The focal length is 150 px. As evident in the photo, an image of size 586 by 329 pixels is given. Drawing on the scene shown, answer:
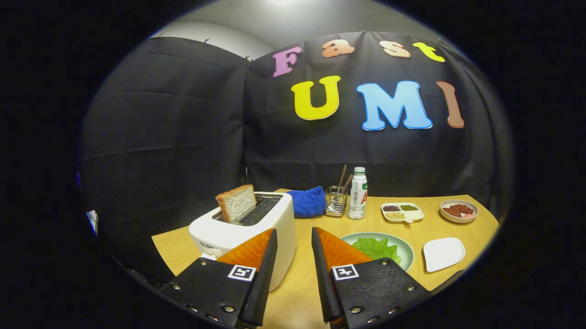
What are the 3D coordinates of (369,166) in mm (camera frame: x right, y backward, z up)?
(345, -668, 25)

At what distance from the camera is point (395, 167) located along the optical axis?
603 millimetres

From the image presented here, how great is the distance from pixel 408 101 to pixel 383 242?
697 mm

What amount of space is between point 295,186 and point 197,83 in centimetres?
102.7

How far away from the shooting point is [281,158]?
928 millimetres

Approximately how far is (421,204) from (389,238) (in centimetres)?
38.0

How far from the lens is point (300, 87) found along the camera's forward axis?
79.2 cm

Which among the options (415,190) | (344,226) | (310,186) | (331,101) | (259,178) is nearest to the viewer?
(344,226)

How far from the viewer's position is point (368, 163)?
0.669 meters

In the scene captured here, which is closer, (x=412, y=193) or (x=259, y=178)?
(x=412, y=193)

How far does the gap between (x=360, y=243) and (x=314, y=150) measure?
0.608 metres

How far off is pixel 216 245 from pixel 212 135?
924 mm

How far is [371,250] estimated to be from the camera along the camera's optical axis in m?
0.271

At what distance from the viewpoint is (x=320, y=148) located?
791 mm

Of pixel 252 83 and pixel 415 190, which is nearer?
pixel 415 190

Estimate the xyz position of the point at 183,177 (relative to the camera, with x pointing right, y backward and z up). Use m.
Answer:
(-0.650, -0.668, -0.042)

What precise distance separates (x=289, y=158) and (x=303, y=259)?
0.689m

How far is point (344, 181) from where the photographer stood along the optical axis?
73.8 cm

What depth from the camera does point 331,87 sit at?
2.281 ft

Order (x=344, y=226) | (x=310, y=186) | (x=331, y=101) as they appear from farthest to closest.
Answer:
(x=310, y=186) > (x=331, y=101) > (x=344, y=226)

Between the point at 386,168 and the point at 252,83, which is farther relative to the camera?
the point at 252,83

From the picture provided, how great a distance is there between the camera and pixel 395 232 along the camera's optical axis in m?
0.351

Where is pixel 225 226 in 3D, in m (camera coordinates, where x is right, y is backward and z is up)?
(-0.093, -0.164, -0.083)
